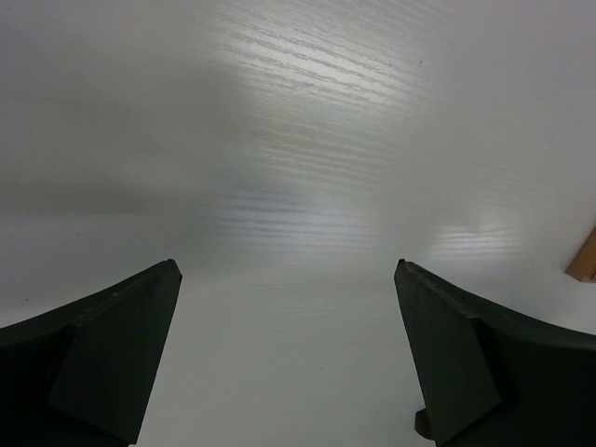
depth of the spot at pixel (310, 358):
25.2 centimetres.
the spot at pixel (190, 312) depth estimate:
20.0 centimetres.
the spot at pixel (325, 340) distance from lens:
24.9 centimetres.
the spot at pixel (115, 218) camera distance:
16.3 centimetres.
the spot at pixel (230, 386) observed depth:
23.8 centimetres.
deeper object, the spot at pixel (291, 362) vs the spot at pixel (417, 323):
The spot at pixel (291, 362).
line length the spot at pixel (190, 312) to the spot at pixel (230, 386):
7.0 centimetres.
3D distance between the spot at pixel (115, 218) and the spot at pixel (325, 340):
15.6 centimetres.
